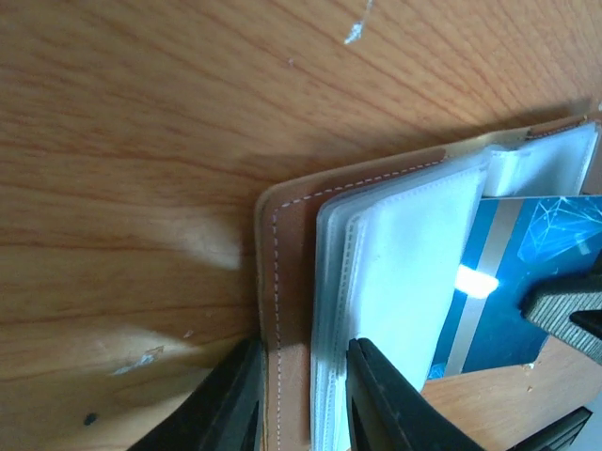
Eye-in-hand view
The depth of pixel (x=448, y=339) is 13.7 centimeters.
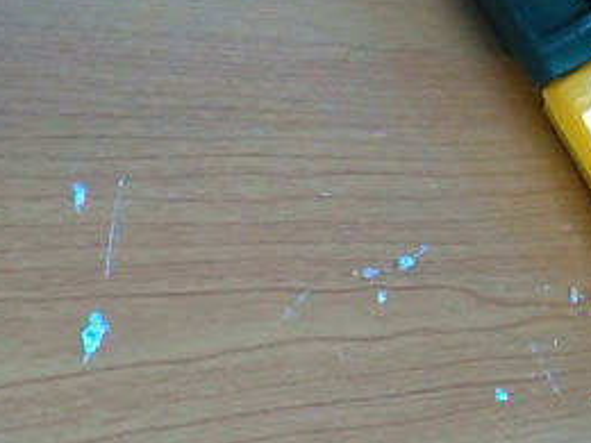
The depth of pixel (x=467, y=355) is 31.1 centimeters.
